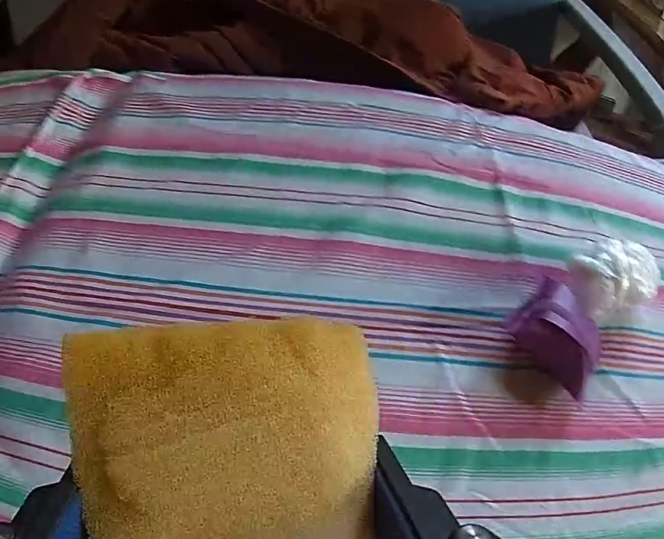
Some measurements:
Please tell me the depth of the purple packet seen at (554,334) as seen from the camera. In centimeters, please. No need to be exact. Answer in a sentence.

The range from the camera to the purple packet seen at (554,334) is 23 centimeters.

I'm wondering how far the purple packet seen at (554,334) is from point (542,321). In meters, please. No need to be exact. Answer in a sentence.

distance from point (542,321) to the purple packet seen at (554,334) is roughly 0.01 meters

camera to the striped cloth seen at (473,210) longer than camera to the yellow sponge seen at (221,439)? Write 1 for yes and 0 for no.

1

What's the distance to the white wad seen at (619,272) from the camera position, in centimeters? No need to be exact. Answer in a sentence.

Measured from the camera, the white wad seen at (619,272) is 24 centimeters away.

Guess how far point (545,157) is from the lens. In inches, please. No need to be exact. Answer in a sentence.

The range from the camera to point (545,157) is 14 inches.

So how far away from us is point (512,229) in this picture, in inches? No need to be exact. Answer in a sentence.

From the viewpoint of this photo, point (512,229) is 12 inches away.

